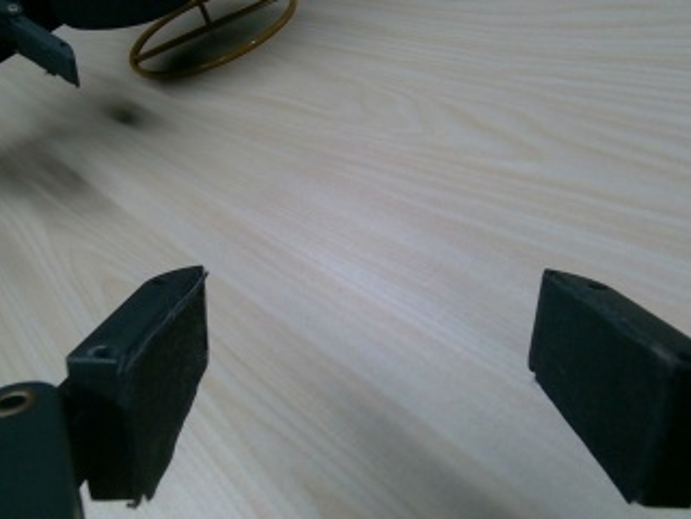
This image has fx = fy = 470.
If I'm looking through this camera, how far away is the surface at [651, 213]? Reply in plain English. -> I'd say 18.6 centimeters.
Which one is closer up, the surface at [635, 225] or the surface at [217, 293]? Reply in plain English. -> The surface at [635, 225] is nearer the lens.
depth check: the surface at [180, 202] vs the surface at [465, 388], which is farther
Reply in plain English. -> It's the surface at [180, 202].
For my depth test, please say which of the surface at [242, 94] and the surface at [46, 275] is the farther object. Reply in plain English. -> The farther one is the surface at [242, 94].
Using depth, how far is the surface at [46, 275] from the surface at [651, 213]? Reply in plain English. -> It comes to 29.6 centimeters.
